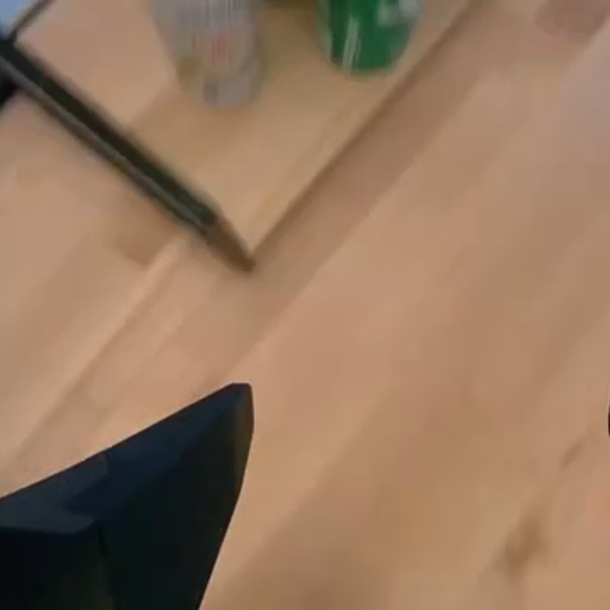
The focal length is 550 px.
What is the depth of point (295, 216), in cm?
40.2
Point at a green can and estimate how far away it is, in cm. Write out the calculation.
Position in the image: (366, 26)
Opposite edges: (322, 37), (409, 37)
Size in the image = 409 − 322 = 87 px
Actual size ≈ 5.2 cm
Depth = focal length × actual size / size in the image = 550 × 5.2 / 87 = 32.9 cm
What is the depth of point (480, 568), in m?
0.408
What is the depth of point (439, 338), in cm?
41.3
